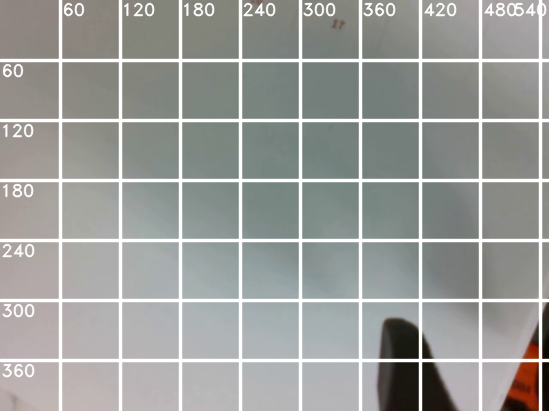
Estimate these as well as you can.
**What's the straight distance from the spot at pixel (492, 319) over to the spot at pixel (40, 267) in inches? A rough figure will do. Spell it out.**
Six inches.

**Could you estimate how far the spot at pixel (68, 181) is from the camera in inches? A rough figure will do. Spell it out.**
Seven inches.

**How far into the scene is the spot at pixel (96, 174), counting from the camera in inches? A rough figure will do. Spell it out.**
Seven inches.

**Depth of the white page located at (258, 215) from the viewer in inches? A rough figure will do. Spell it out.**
Six inches.

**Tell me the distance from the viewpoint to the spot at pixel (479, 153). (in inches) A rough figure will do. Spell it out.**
Six inches.

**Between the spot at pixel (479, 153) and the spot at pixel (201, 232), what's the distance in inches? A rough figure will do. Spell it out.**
Three inches.

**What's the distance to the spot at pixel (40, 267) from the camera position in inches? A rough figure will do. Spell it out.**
Seven inches.

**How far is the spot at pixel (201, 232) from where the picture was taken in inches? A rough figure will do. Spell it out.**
Seven inches.

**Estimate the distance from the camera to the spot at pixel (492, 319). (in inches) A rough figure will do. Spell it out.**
Six inches.

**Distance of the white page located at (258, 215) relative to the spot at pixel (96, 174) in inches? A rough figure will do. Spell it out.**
Two inches.

